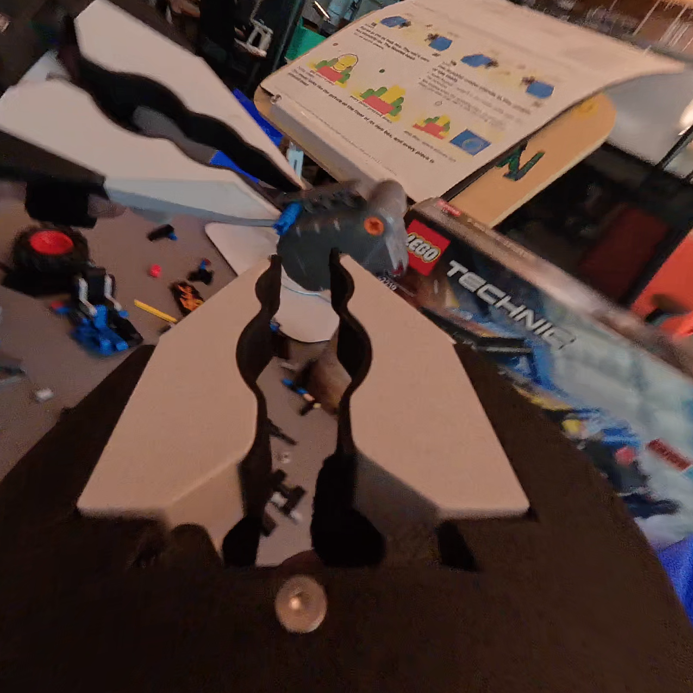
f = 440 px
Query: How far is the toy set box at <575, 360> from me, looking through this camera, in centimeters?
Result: Maybe 29.4 centimeters.
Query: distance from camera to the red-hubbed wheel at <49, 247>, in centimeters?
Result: About 33.7 centimeters from the camera.
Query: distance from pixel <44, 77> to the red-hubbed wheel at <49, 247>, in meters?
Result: My estimate is 0.237 meters.
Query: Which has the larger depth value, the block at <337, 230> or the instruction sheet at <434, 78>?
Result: The farther one is the instruction sheet.
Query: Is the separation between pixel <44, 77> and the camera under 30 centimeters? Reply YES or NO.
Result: YES
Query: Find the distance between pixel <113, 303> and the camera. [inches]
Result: Pixel <113, 303> sits about 12.9 inches away.
